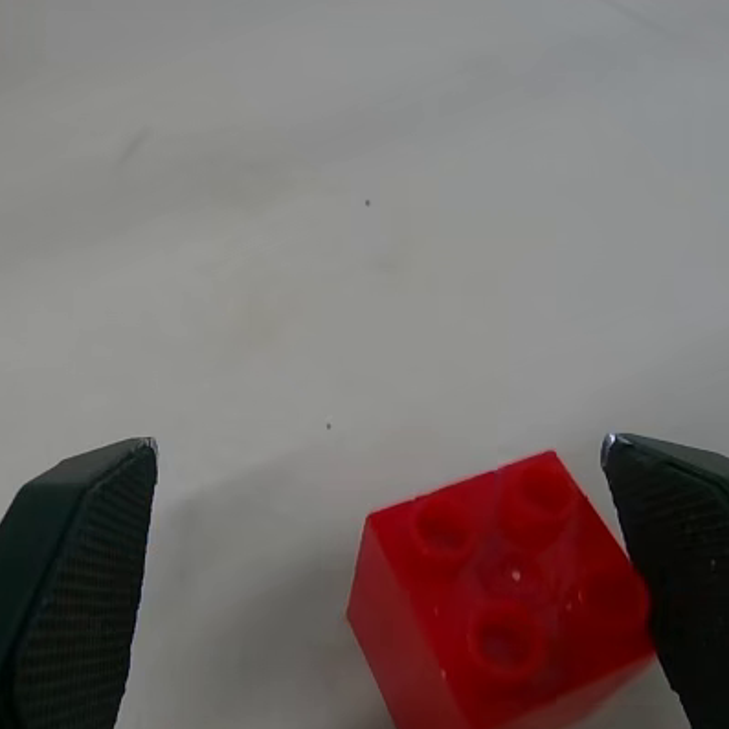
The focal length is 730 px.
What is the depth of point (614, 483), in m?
0.101
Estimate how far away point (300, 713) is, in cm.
11.0
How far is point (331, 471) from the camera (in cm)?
13.8
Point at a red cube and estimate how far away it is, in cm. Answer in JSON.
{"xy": [502, 610], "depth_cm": 9.0}
